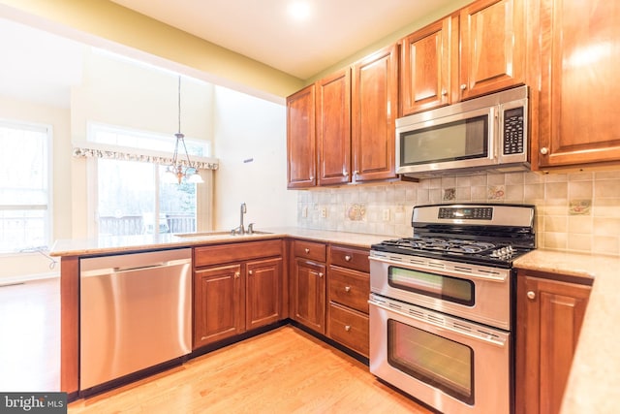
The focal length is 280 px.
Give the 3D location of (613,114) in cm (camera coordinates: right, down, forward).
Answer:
(140, -43, 130)

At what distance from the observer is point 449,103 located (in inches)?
72.0

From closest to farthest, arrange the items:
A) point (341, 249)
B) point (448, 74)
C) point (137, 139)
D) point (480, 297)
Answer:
point (480, 297) → point (448, 74) → point (341, 249) → point (137, 139)

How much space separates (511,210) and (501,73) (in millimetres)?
820

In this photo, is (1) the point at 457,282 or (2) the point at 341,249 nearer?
(1) the point at 457,282

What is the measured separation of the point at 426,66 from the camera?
1937mm

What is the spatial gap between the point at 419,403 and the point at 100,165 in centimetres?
534

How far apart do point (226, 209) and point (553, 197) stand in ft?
15.7

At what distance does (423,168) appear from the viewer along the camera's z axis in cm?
195

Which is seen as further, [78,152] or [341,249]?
[78,152]

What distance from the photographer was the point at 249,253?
2.47 meters

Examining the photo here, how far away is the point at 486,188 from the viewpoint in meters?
1.95

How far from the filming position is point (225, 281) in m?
2.32

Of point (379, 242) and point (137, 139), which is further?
point (137, 139)

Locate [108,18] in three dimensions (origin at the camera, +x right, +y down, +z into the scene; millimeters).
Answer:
(-1447, -1353, 2031)

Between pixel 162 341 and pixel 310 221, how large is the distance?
1.87m

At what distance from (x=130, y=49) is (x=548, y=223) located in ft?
10.3

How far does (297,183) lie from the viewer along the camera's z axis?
118 inches

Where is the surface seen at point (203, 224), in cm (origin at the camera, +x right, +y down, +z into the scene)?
(-212, 35, 564)

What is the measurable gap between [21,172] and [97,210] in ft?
4.31

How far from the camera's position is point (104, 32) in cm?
201

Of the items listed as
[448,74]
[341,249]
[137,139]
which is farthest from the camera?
[137,139]

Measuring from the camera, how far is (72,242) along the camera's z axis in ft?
6.53
